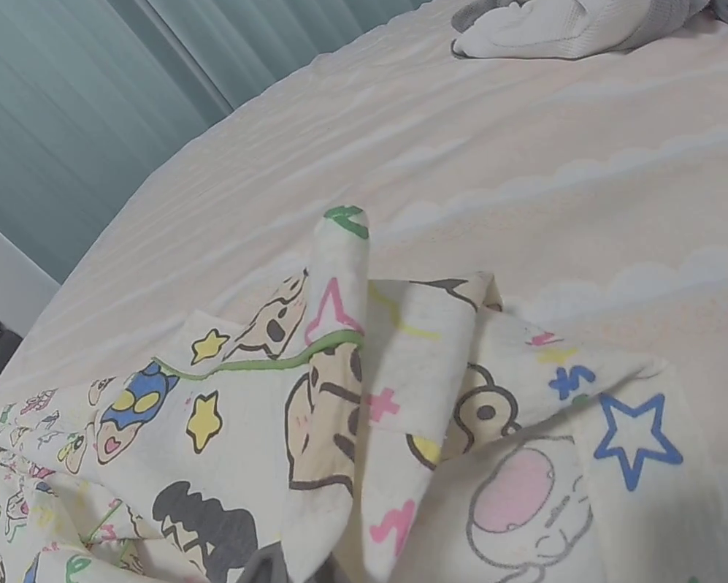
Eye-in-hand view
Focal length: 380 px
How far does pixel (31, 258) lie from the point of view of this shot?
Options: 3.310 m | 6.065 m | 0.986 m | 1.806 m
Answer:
1.806 m
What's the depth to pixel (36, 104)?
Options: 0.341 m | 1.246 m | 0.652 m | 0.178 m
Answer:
1.246 m
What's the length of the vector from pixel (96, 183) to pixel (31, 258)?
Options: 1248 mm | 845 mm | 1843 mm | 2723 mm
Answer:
845 mm
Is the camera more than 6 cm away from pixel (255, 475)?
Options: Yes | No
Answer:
Yes
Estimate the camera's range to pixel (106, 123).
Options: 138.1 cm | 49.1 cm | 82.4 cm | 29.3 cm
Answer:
138.1 cm
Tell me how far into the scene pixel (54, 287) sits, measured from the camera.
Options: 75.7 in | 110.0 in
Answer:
75.7 in
